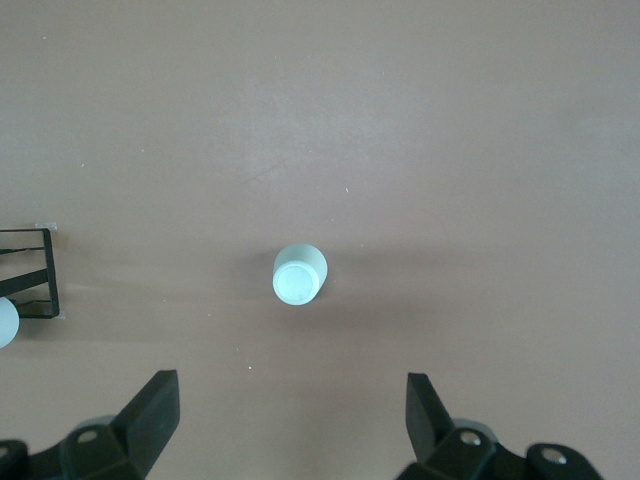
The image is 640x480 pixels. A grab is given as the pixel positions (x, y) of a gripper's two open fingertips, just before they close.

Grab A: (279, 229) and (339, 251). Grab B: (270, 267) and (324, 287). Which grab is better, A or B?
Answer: B

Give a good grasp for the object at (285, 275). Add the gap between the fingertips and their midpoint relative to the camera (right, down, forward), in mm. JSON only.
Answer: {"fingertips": [[268, 265], [328, 283]], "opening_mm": 79, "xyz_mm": [-30, 42, 491]}

